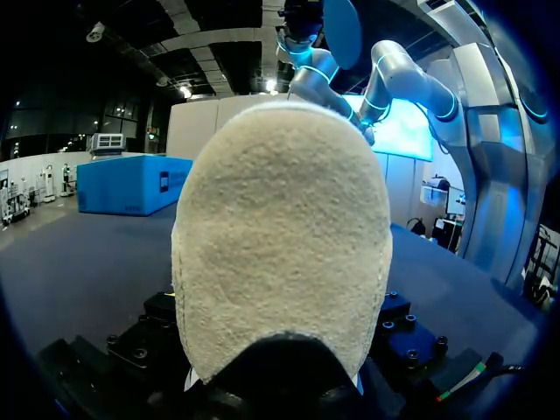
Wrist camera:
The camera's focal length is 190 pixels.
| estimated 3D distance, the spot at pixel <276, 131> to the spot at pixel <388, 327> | 8 centimetres. |
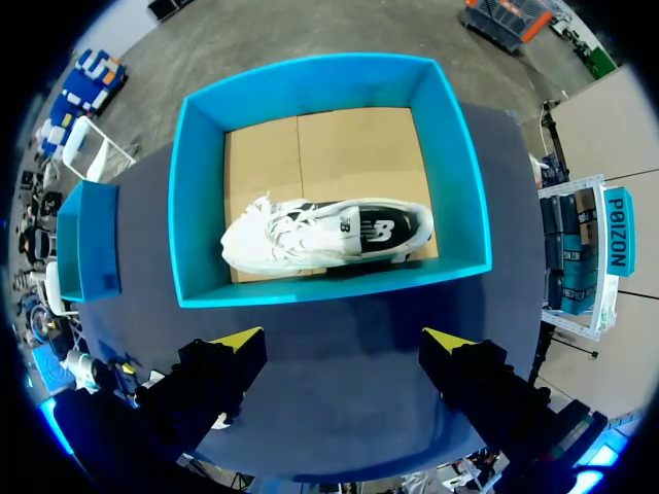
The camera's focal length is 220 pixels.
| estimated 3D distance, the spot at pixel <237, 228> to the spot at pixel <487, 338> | 49 centimetres. |
